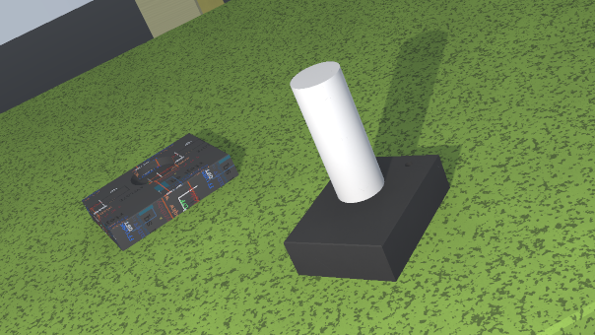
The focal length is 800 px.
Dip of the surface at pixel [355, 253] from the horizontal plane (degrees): 90°
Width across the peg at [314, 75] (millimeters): 25 mm
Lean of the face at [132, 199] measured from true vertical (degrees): 90°
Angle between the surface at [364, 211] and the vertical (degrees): 90°
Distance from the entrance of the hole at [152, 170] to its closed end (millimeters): 6 mm
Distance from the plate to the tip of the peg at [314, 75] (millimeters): 67 mm
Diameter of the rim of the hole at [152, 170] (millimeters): 33 mm
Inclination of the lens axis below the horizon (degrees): 27°
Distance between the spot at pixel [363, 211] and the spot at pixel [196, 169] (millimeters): 157 mm
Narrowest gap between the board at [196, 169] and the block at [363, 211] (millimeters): 101 mm
